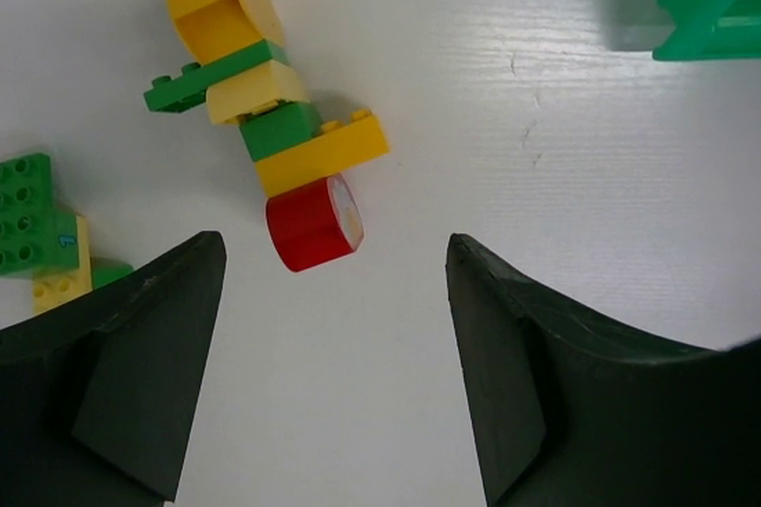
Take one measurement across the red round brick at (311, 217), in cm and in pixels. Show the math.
Actual size ≈ 3.7 cm
Edges: (300, 186), (328, 261)
Size in pixels = √((328 − 300)² + (261 − 186)²) = 80 px
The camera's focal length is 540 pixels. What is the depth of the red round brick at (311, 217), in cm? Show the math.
Depth = focal length × actual size / size in pixels = 540 × 3.7 / 80 = 25.0 cm
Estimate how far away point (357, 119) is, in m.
0.25
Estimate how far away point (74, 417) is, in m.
0.07
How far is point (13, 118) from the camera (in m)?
0.31
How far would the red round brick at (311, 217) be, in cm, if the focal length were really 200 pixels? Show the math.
Depth = focal length × actual size / size in pixels = 200 × 3.7 / 80 = 9.2 cm
